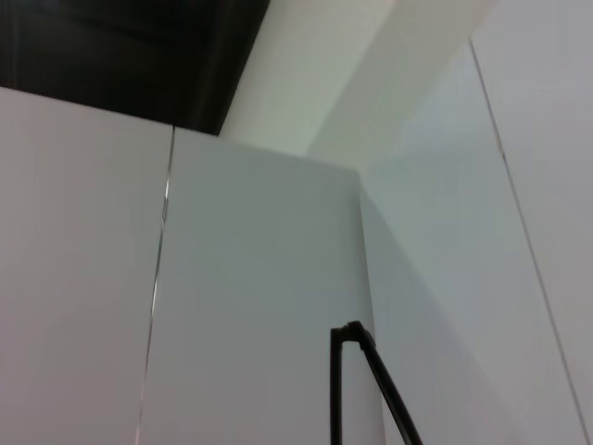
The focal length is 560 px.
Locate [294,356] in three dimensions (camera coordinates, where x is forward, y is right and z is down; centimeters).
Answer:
(84.8, -1.3, 20.0)

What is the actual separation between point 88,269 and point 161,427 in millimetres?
240

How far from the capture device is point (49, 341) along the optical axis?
72.9cm

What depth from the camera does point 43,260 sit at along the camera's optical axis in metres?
0.78

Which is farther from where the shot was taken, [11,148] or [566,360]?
[11,148]

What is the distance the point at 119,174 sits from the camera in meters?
0.89

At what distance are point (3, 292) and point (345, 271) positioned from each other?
0.52 m

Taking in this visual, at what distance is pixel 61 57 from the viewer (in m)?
1.98

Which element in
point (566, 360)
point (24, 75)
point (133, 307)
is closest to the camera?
point (566, 360)

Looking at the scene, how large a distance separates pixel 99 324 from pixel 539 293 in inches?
21.78

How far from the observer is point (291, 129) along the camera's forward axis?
150.3cm

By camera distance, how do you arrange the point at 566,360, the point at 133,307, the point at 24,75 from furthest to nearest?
the point at 24,75 > the point at 133,307 > the point at 566,360

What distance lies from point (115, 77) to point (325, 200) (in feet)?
4.53

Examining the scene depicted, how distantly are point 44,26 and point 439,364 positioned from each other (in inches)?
69.20

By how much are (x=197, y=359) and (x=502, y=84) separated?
0.54 m

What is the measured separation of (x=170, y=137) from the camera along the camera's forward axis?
0.96 m

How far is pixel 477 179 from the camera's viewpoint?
0.71 meters

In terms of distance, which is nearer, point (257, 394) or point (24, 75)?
point (257, 394)

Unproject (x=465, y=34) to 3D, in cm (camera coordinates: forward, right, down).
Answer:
(80.0, 23.0, -26.7)

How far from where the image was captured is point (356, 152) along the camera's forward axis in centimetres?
111.0

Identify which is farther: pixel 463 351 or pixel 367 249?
pixel 367 249

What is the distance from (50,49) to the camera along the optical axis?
1955mm

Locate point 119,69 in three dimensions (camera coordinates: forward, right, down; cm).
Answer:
(205.2, -66.3, -56.2)
